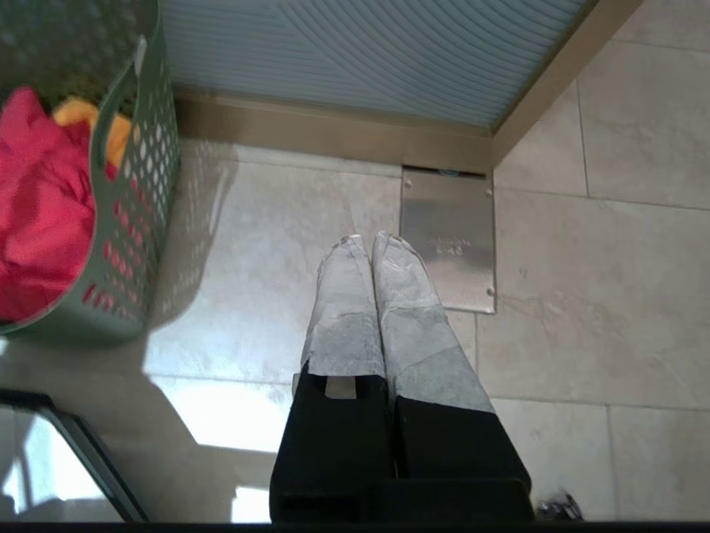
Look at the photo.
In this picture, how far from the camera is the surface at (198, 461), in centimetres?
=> 62.0 centimetres.
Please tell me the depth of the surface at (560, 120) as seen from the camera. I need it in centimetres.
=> It's 88.1 centimetres away.
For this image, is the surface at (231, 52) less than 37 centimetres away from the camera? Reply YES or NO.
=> NO.
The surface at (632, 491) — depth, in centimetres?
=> Maybe 71.8 centimetres.
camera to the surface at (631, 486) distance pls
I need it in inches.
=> Around 28.4 inches.
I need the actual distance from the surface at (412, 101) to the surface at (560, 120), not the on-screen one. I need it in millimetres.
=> 346 millimetres or so.
